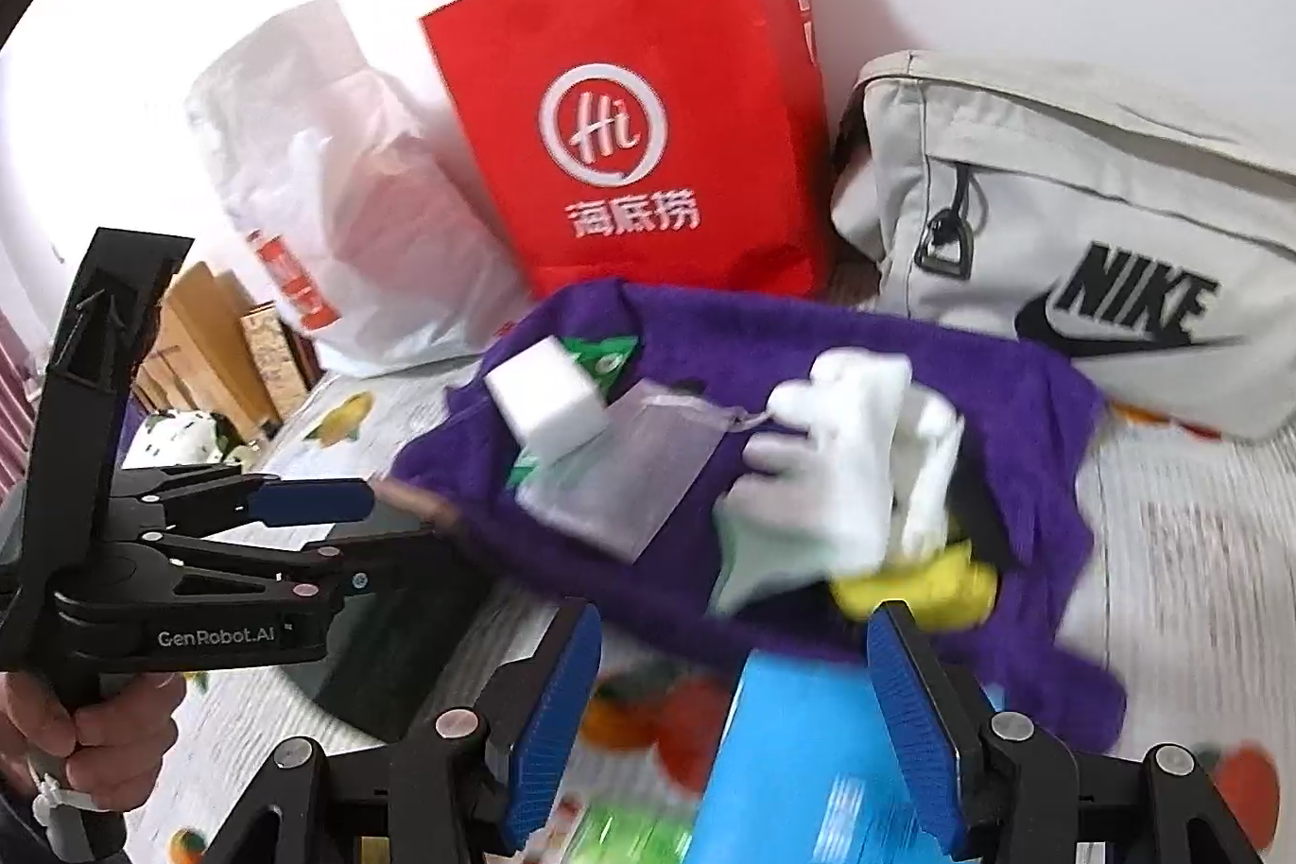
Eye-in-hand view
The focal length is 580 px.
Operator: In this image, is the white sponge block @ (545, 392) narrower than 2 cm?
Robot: No.
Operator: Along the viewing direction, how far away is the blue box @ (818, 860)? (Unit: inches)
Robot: The depth is 5.3 in.
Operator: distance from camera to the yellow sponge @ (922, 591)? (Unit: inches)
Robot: Maybe 8.0 in.
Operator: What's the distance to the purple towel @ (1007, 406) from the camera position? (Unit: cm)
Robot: It's roughly 27.6 cm from the lens.
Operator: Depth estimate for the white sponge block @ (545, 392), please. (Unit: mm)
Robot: It's roughly 319 mm from the lens.
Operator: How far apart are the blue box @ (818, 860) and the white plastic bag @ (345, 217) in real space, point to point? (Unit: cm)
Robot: My estimate is 44.9 cm.
